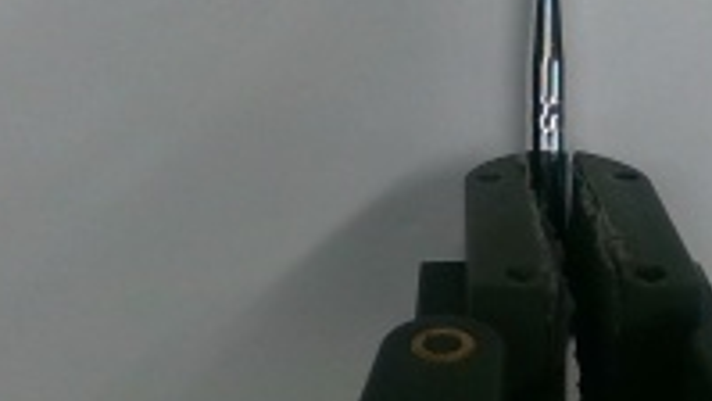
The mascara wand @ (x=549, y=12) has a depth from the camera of 0.11 m.
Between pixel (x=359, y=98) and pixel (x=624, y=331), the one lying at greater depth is pixel (x=359, y=98).
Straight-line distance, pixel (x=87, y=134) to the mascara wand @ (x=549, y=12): 0.07 m.
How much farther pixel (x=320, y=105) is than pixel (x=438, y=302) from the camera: 0.03 m.
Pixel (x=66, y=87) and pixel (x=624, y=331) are 0.09 m apart.
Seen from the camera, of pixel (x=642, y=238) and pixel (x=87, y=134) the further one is pixel (x=87, y=134).
